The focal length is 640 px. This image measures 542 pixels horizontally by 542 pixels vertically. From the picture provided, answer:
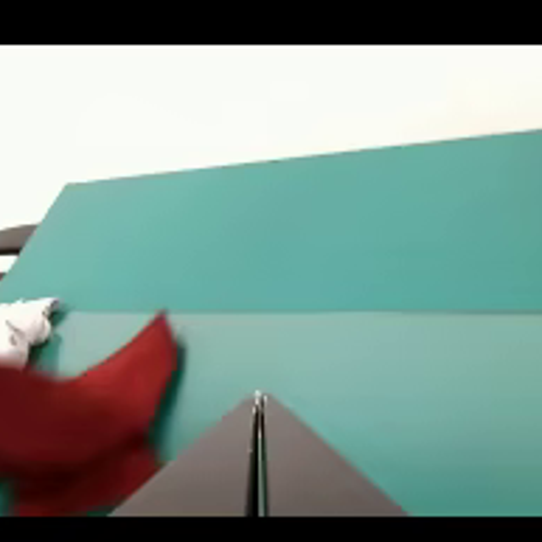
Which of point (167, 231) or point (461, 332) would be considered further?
point (167, 231)

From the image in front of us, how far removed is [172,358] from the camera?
2.771 feet

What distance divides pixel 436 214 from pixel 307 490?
0.811m

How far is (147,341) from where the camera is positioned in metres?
0.869

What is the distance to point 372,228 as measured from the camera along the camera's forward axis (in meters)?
0.913

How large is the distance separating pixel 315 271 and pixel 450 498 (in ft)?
1.235

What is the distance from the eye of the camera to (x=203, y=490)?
0.110 metres

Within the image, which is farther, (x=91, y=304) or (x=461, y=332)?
(x=91, y=304)

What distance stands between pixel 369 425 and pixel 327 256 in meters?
0.288

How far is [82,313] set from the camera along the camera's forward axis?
3.296ft

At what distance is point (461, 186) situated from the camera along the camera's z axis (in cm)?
91.2

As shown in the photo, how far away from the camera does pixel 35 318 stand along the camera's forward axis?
981mm

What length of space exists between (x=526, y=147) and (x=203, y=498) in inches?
36.17

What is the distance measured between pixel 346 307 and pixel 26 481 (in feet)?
1.484

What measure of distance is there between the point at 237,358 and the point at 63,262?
0.475 metres

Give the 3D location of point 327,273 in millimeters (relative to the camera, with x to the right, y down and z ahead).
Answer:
(75, 4, 876)

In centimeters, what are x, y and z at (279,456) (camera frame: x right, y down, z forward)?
(0.2, 3.9, 13.4)

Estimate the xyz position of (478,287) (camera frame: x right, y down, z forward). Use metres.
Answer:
(0.241, 0.020, 0.770)

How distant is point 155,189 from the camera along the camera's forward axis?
120.9 cm

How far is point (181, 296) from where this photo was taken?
95.0 cm
